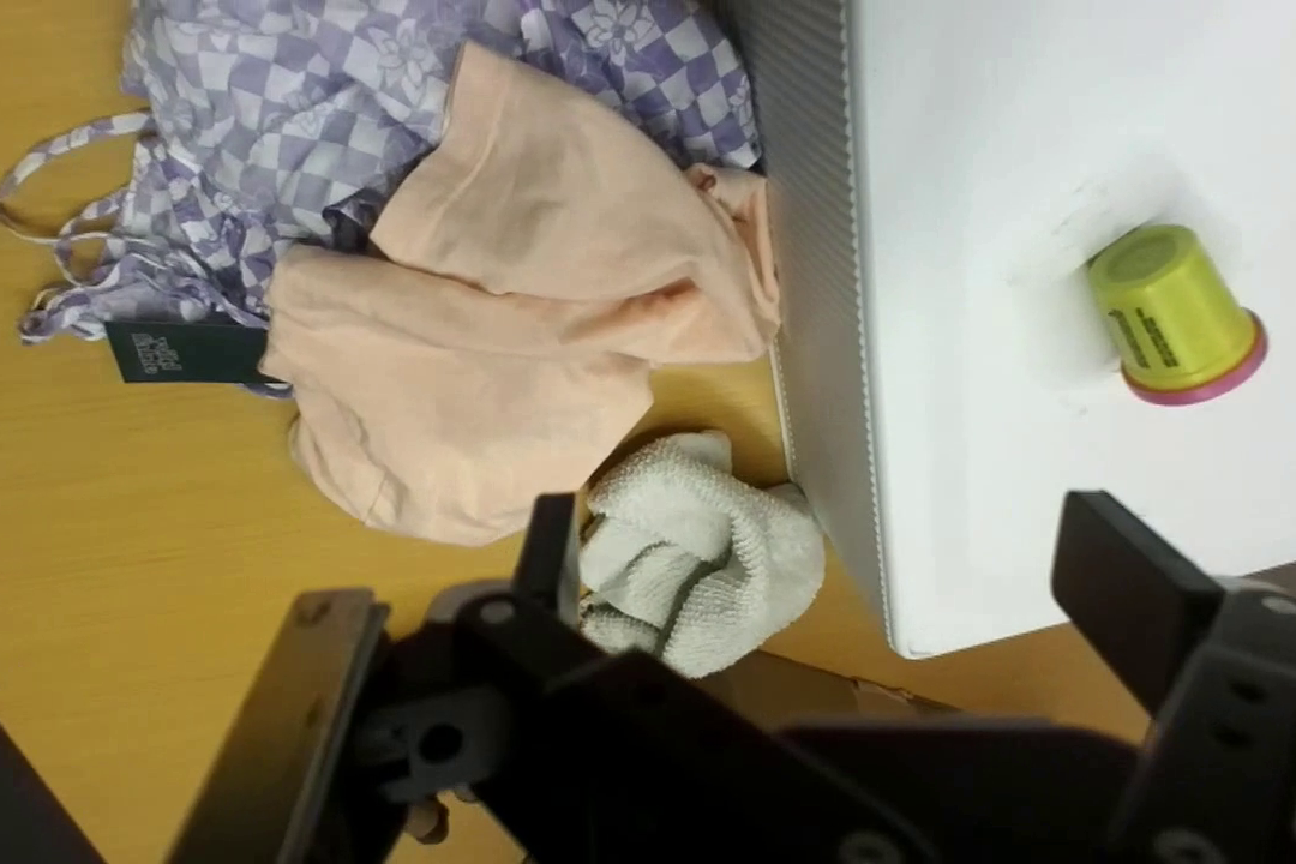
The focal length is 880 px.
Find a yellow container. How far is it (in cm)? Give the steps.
Position in the image: (1174, 309)
Edges: (1142, 226), (1211, 397)
Span in pixels = sqrt((1211 - 1142)^2 + (397 - 226)^2) = 184 px
Actual span: about 6.8 cm
Depth = focal length * actual span / span in pixels = 880 * 6.8 / 184 = 32.5 cm
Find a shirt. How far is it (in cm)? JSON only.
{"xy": [487, 373], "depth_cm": 41.8}
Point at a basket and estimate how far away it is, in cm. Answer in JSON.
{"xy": [979, 480], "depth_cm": 38.9}
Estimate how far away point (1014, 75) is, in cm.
29.0
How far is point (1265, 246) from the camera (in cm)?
34.3
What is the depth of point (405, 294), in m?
0.37
